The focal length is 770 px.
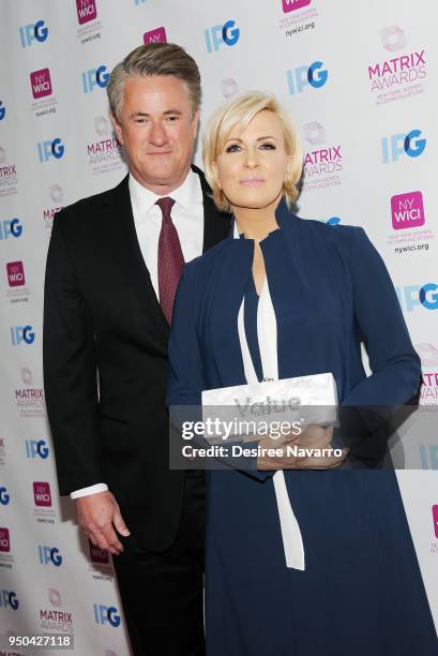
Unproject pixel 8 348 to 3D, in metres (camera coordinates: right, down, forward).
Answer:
(-0.94, 0.09, 3.44)

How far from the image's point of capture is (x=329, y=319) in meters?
1.72

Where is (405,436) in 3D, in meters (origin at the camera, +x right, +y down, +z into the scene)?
(0.57, 0.34, 2.38)

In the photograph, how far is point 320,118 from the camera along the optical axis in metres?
2.46

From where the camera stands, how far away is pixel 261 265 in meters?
1.84

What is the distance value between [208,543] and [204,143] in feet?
3.21

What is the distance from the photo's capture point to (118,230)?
2.24 m

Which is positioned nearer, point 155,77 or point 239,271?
point 239,271

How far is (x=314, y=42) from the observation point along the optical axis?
2459 mm

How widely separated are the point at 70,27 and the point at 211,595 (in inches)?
89.1

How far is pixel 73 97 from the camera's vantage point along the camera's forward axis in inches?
120

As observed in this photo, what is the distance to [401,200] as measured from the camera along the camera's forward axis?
2.33 meters

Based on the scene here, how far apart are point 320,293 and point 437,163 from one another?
78 cm

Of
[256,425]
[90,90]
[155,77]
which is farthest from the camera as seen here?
[90,90]

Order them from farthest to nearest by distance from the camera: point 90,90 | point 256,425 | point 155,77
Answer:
point 90,90
point 155,77
point 256,425

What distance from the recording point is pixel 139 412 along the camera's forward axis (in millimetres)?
2168

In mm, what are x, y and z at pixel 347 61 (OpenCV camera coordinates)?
(399, -826, 2396)

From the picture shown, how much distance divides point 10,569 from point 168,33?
2.43 meters

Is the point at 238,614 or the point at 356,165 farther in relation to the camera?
the point at 356,165

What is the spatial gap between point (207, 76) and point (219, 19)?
0.62 feet

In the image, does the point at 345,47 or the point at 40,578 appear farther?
the point at 40,578

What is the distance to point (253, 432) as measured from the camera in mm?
1673

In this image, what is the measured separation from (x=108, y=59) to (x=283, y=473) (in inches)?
74.2
